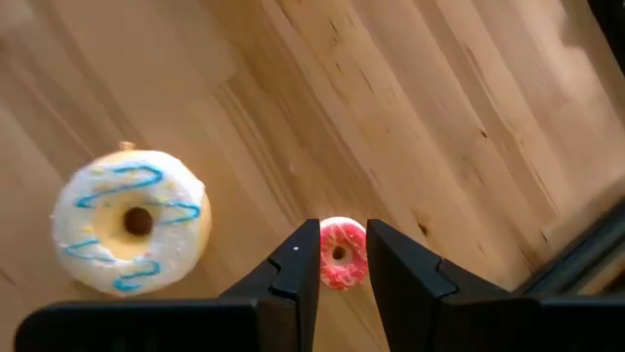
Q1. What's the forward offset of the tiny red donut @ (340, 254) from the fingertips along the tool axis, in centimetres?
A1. The tiny red donut @ (340, 254) is 8.5 centimetres ahead.

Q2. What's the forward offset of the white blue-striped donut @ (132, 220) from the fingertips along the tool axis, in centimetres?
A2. The white blue-striped donut @ (132, 220) is 6.6 centimetres ahead.

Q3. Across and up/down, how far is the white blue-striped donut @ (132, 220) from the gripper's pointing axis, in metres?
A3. To line the gripper up with the white blue-striped donut @ (132, 220) in its own frame, it should move 0.119 metres left and 0.032 metres down.

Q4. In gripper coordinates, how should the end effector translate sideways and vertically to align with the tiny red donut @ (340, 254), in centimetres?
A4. In the end effector's frame, pointing the fingers straight at the tiny red donut @ (340, 254) calls for a shift of 0.4 centimetres right and 6.8 centimetres down.

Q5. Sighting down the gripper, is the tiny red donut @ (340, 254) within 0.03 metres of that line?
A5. no

